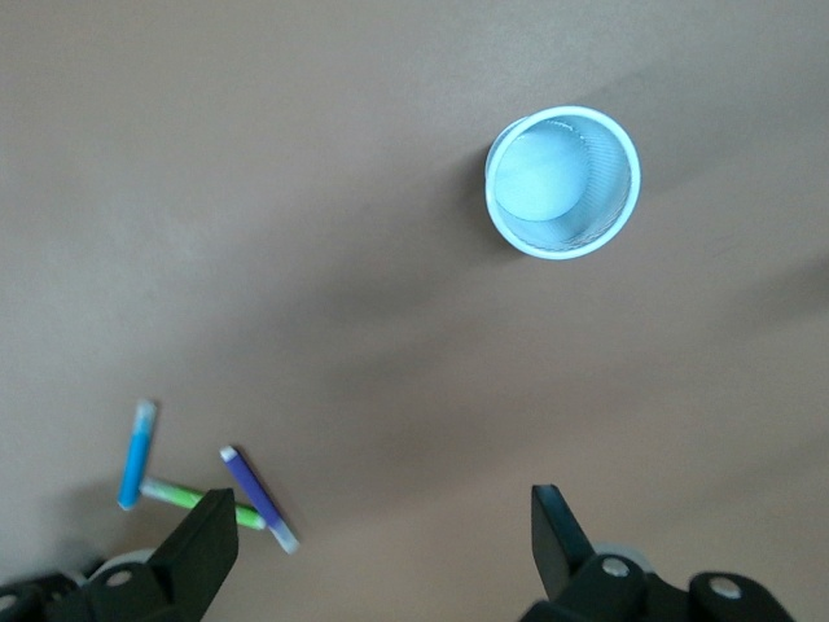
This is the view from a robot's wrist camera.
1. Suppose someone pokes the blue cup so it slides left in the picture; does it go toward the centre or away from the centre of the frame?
Toward the centre.
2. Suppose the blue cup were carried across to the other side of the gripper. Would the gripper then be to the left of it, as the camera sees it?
No.
